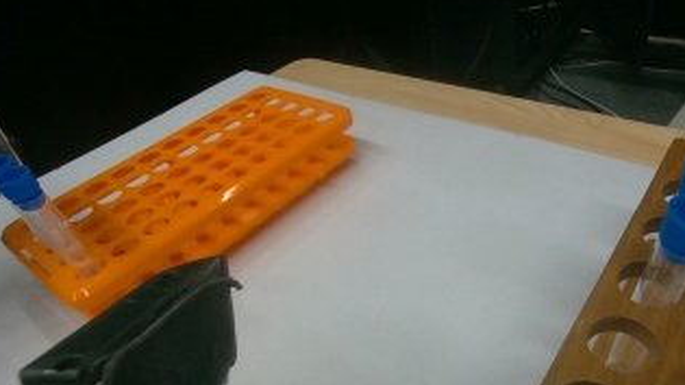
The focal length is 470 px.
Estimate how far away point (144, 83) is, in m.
1.122
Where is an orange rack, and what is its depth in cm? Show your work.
Position in the image: (166, 209)
Edge pixels: (41, 279), (347, 110)
Apparent size = sqrt((347 - 41)**2 + (279 - 110)**2) = 350 px
Physical size ~ 24.1 cm
Distance = focal length * physical size / apparent size = 470 * 24.1 / 350 = 32.4 cm
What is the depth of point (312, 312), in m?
0.298
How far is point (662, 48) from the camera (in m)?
1.886
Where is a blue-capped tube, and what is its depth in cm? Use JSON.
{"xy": [9, 177], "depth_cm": 23.7}
